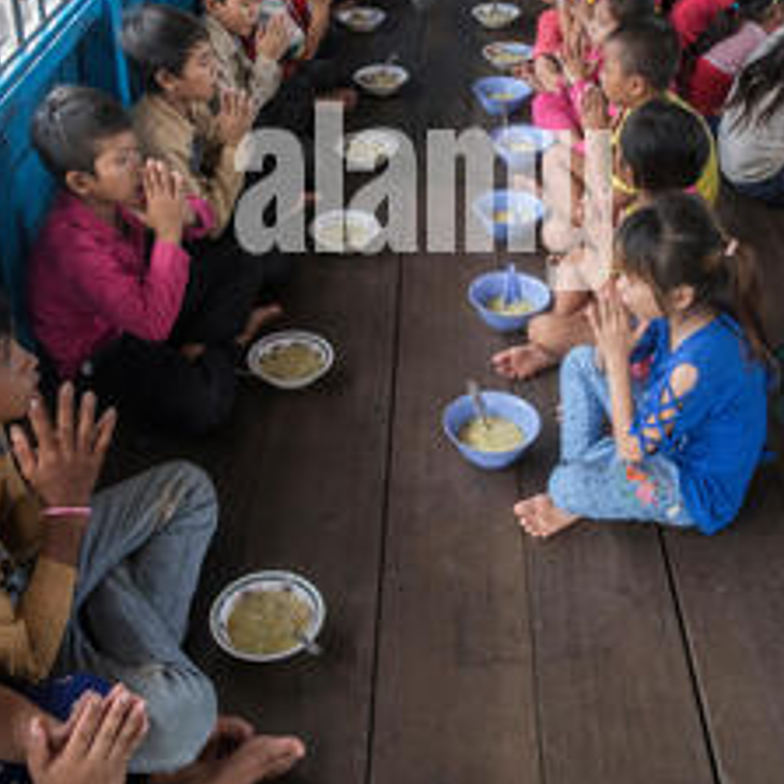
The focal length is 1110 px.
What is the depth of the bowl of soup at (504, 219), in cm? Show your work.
Endpoints: (473, 216), (542, 216)
Real size ≈ 22.1 cm
Apparent size = 542 − 473 = 69 px
Distance from the camera = focal length × real size ÷ apparent size = 1110 × 22.1 ÷ 69 = 355.5 cm
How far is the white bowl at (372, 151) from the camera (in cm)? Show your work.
Endpoints: (343, 150), (397, 150)
Real size ≈ 19.5 cm
Apparent size = 397 − 343 = 54 px
Distance from the camera = focal length × real size ÷ apparent size = 1110 × 19.5 ÷ 54 = 400.8 cm
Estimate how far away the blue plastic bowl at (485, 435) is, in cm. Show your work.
Endpoints: (442, 427), (541, 427)
Real size ≈ 23.6 cm
Apparent size = 541 − 442 = 99 px
Distance from the camera = focal length × real size ÷ apparent size = 1110 × 23.6 ÷ 99 = 264.6 cm
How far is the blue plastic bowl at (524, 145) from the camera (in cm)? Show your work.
Endpoints: (494, 143), (553, 143)
Real size ≈ 21.0 cm
Apparent size = 553 − 494 = 59 px
Distance from the camera = focal length × real size ÷ apparent size = 1110 × 21.0 ÷ 59 = 395.1 cm
